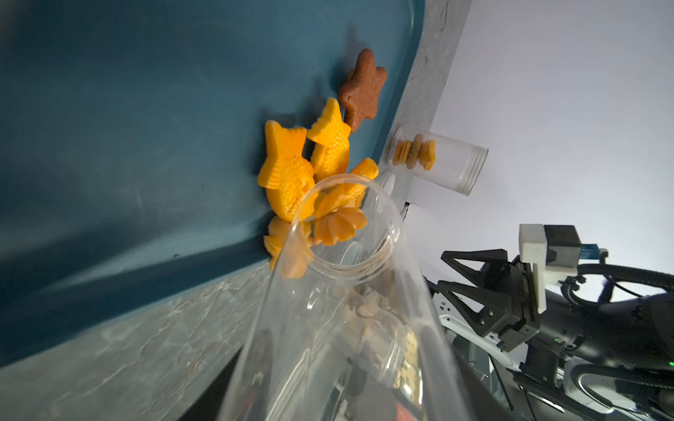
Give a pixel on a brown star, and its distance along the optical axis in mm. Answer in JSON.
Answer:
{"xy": [362, 92], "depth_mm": 167}

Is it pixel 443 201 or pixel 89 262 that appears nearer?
pixel 89 262

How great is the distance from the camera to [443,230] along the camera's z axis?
2.538ft

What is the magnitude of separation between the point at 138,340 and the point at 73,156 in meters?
0.081

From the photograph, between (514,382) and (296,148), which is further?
(514,382)

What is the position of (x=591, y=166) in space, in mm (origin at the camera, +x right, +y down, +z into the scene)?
(584, -89, 548)

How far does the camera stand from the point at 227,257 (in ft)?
0.419

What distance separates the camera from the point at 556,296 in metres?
0.260

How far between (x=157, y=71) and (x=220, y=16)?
0.030 m

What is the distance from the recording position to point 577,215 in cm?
59.4

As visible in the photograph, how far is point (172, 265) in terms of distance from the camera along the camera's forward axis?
4.11 inches

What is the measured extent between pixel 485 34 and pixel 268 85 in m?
0.655

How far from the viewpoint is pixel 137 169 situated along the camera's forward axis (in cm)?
8.0

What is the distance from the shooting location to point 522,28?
0.518m

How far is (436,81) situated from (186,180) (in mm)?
505

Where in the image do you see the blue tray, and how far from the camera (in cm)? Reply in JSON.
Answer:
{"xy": [146, 110], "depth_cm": 7.7}

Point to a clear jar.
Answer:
(339,309)

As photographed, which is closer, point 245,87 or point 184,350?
point 245,87

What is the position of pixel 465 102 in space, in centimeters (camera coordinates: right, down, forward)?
(32.7, -25.7, 61.6)

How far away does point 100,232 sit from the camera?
78mm
